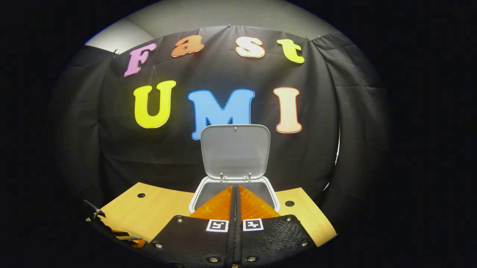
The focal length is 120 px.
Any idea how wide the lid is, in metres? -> 0.196 m
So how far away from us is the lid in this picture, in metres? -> 0.331 m
